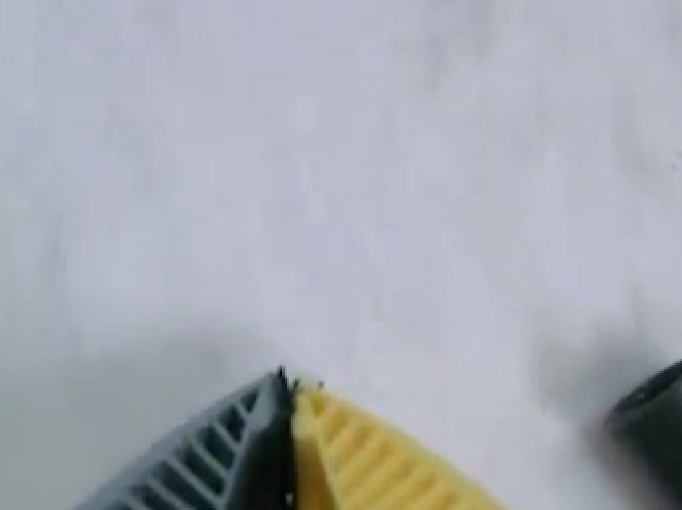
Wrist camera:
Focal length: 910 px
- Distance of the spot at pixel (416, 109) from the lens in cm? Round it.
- 14 cm.
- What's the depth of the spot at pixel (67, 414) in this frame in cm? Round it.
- 14 cm.
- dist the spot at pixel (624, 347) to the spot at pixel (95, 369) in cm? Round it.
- 8 cm.
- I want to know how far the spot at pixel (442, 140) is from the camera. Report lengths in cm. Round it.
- 14 cm.
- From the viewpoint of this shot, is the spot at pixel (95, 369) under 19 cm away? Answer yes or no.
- Yes.
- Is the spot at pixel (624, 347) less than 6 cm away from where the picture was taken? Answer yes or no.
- No.
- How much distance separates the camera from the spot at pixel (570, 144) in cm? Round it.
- 14 cm.
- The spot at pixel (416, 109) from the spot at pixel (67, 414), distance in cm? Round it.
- 7 cm.
